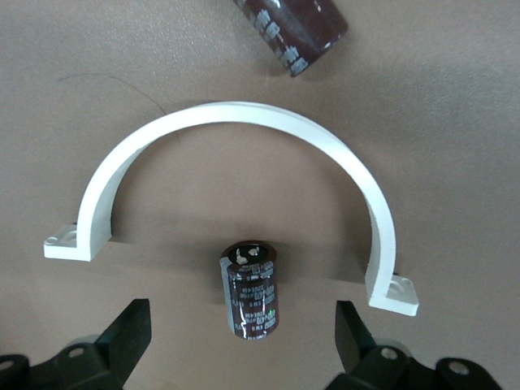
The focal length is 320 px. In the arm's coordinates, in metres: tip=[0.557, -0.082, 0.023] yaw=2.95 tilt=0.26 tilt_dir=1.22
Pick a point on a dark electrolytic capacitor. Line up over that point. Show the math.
Dark electrolytic capacitor: pixel (251, 296)
Going straight down, the gripper lands at: (243, 315)
Gap right in the image: about 0.005 m
Gap up in the image: about 0.012 m
Image right, in the arm's axes = (cos(yaw), sin(yaw)) = (cos(2.95), sin(2.95)) = (-0.982, 0.190)
Image up, in the arm's axes = (-sin(yaw), cos(yaw)) = (-0.190, -0.982)
Move = gap right * image right + gap up * image up = 0.005 * (-0.982, 0.190) + 0.012 * (-0.190, -0.982) = (-0.007, -0.011) m
Goal = tip + move = (0.557, -0.082) + (-0.007, -0.011) = (0.550, -0.093) m
Length of the move = sqrt((-0.007)^2 + (-0.011)^2) = 0.013 m
Lined up to begin with (within 0.02 m)? 0.013 < 0.02, so yes
